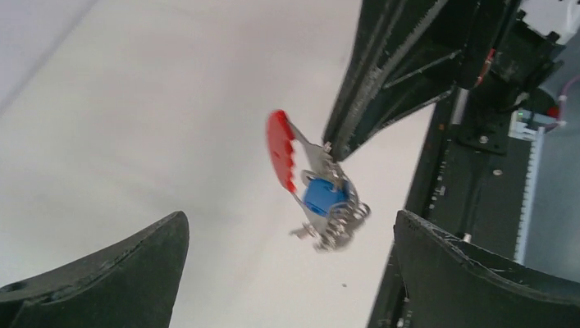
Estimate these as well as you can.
Estimate how far from the lens pixel (375, 232) is. -> 48.7 centimeters
Now find how far pixel (322, 263) is from pixel (4, 251). -> 47.1 centimeters
How far does the camera sit from pixel (239, 164)? -> 55.2 centimeters
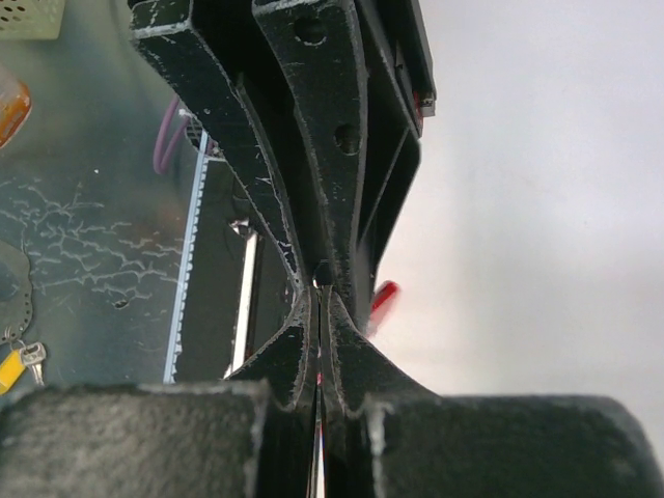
Estimate how far from the lens pixel (248, 296) is. -> 47.9 centimeters
Now find how far pixel (128, 313) is from pixel (53, 275). -> 9.6 centimeters
How far does the camera sit from pixel (407, 127)? -> 15.8 centimeters
